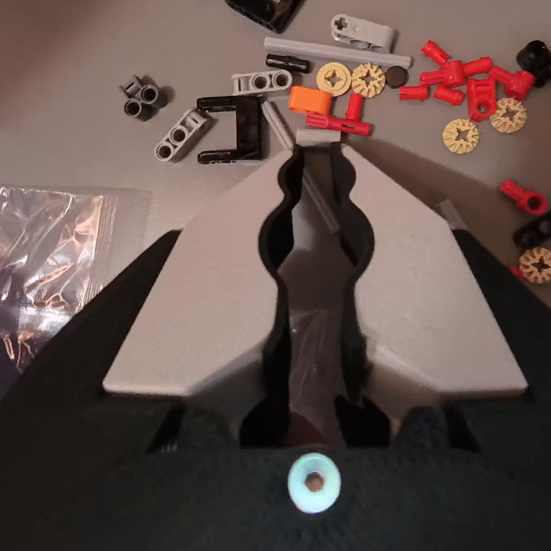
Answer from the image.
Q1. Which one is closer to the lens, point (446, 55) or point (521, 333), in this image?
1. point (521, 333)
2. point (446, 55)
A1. 1

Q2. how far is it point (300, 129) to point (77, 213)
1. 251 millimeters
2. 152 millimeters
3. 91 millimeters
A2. 3

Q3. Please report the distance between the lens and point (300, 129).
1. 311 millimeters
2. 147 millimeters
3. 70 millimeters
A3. 2

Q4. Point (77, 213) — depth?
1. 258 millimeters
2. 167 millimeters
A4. 2

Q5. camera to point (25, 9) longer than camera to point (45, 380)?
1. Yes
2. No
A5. 1

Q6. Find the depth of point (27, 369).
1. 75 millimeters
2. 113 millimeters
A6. 1

